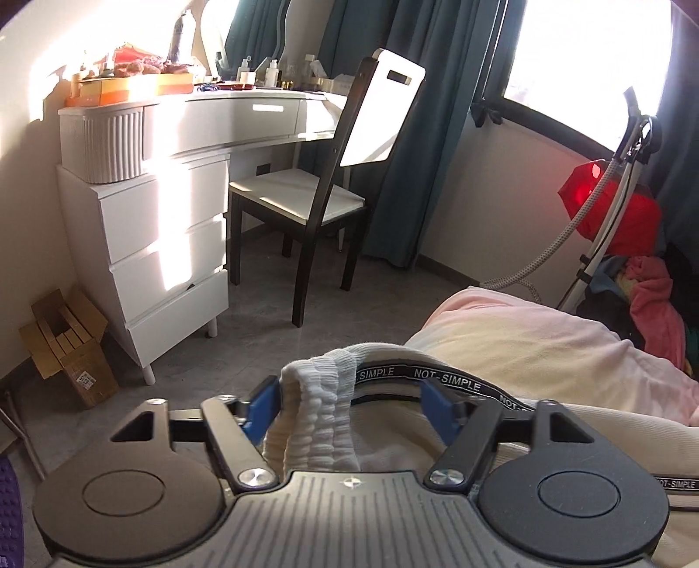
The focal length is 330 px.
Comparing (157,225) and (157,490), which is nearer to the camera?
(157,490)

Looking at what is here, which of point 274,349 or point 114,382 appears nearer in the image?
point 114,382

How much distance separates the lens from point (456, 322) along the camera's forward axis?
0.357 metres

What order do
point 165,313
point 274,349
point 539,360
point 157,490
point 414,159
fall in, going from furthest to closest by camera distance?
1. point 414,159
2. point 274,349
3. point 165,313
4. point 539,360
5. point 157,490

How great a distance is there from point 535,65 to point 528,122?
0.313m

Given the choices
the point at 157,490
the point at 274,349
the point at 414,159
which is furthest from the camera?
the point at 414,159

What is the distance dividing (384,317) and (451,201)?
669mm

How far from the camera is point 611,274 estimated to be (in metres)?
0.951

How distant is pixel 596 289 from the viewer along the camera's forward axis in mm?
969

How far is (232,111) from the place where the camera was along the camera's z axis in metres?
0.638

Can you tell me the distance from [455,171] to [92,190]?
56.46 inches

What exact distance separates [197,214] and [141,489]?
2.604 ft

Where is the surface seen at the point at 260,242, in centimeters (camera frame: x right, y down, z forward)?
(-48.5, -30.2, 160.8)

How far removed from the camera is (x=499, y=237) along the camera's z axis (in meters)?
1.418

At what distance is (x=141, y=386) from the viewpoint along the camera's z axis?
2.735 feet

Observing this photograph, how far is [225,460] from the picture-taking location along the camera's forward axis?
2.47 inches

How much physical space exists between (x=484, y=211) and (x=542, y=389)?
1.350m

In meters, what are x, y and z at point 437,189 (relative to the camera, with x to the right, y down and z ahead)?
(0.380, -0.504, 1.380)

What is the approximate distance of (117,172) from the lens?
467 millimetres

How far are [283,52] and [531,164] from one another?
116.6 centimetres

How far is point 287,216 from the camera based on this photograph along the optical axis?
979 millimetres

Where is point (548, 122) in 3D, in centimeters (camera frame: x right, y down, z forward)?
(84.5, -77.7, 106.8)

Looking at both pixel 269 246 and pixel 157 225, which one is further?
pixel 269 246
